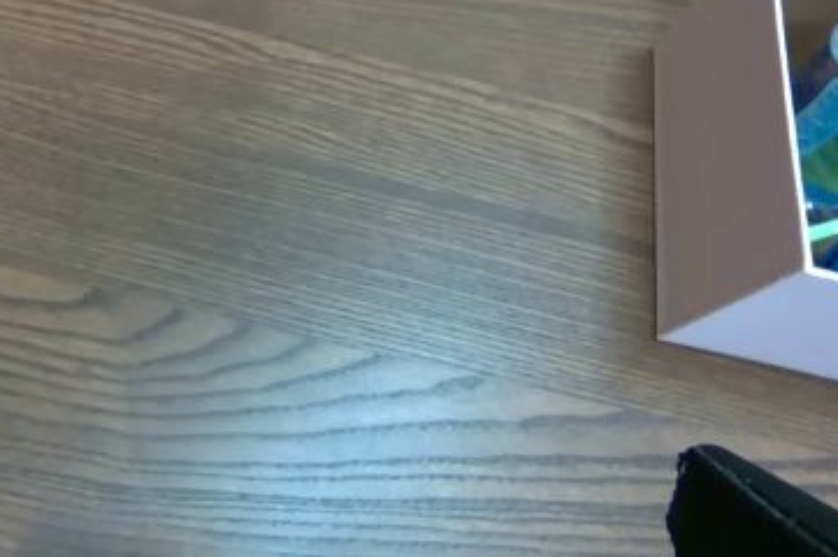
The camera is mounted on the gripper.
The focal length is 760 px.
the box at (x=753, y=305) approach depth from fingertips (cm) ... 18.8
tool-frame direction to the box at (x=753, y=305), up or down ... down
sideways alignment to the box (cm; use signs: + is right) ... 18.3
